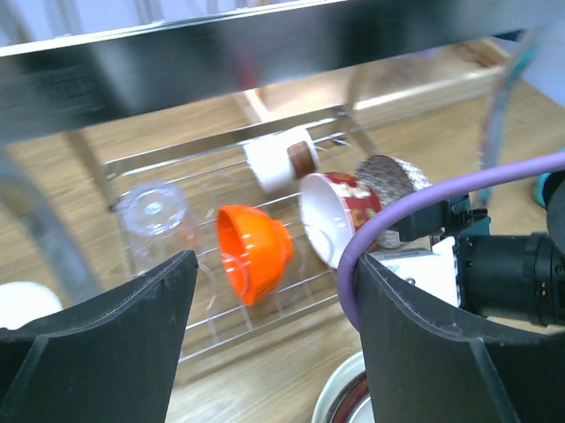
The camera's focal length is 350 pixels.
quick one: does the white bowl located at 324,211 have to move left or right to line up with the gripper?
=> Left.
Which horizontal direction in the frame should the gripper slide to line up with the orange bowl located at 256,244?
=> Left.
